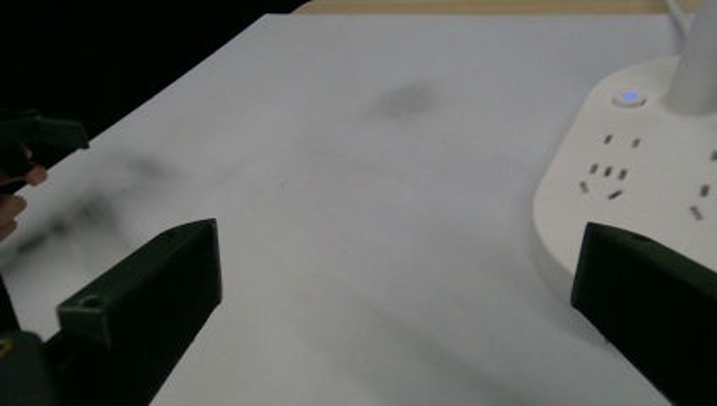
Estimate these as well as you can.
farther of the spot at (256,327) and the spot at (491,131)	spot at (491,131)
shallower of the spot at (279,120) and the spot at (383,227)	spot at (383,227)
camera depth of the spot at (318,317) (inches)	9
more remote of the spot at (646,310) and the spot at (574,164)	spot at (574,164)
